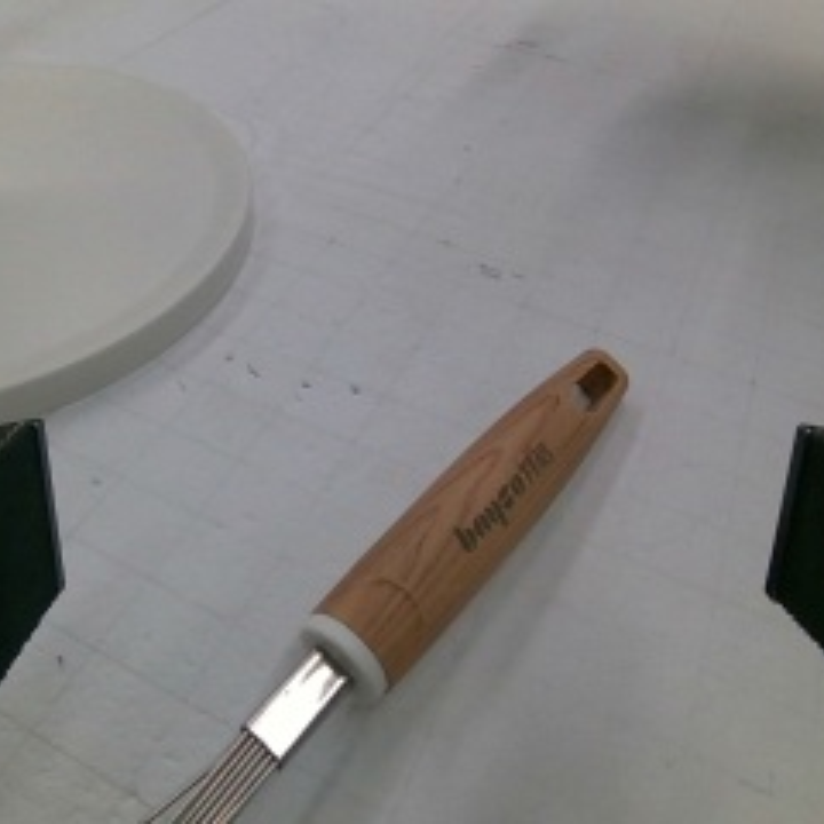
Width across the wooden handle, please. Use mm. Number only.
22

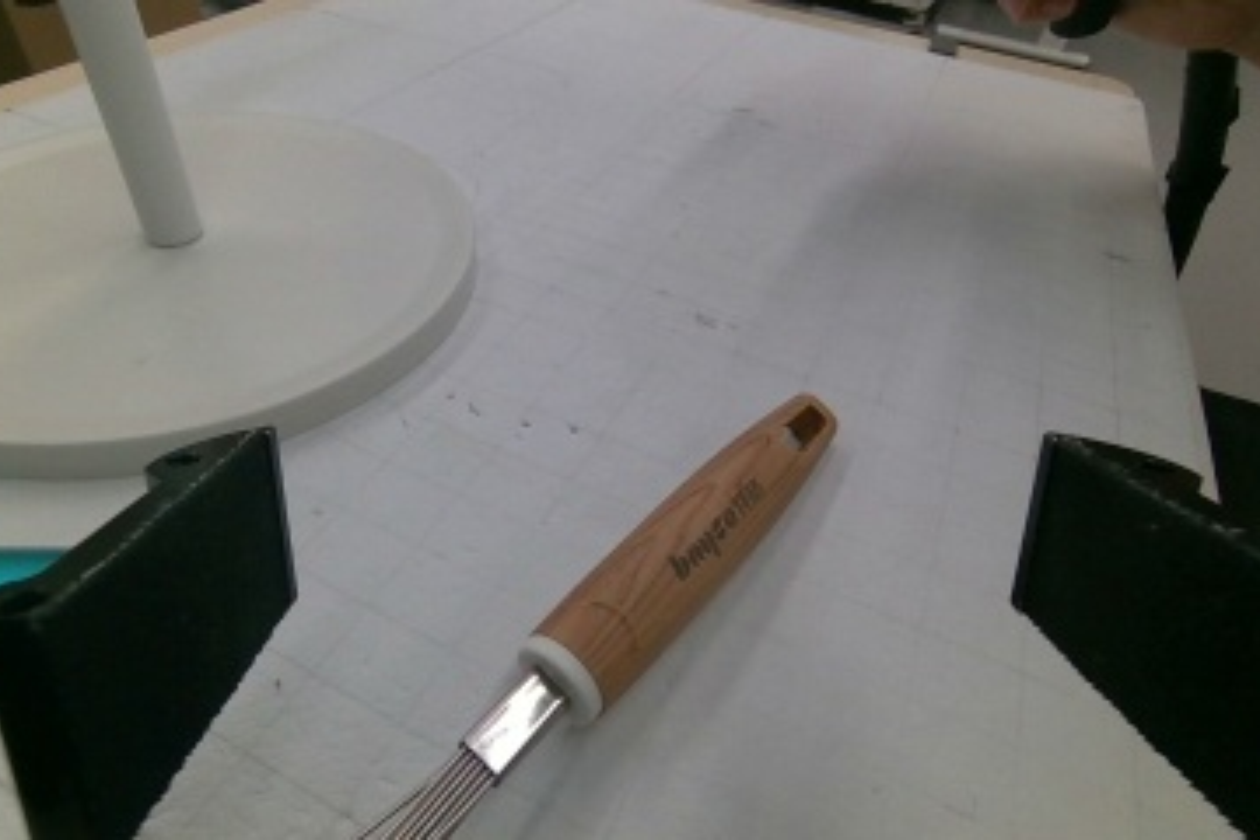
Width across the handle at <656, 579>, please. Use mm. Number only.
22

